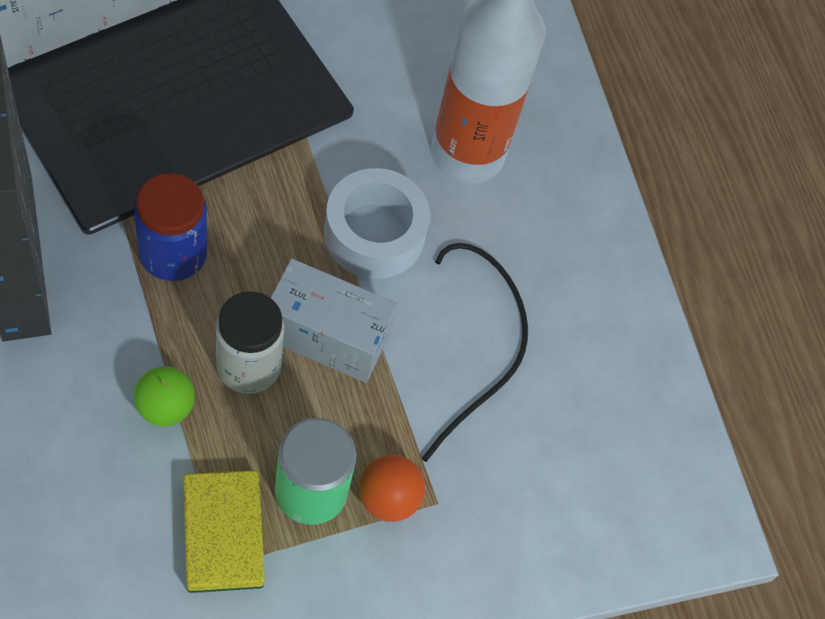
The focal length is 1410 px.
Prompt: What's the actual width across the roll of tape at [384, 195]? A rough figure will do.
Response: 0.1 m.

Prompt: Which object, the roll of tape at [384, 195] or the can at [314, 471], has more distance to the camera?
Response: The roll of tape.

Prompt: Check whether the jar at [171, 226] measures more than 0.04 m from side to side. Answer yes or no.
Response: Yes.

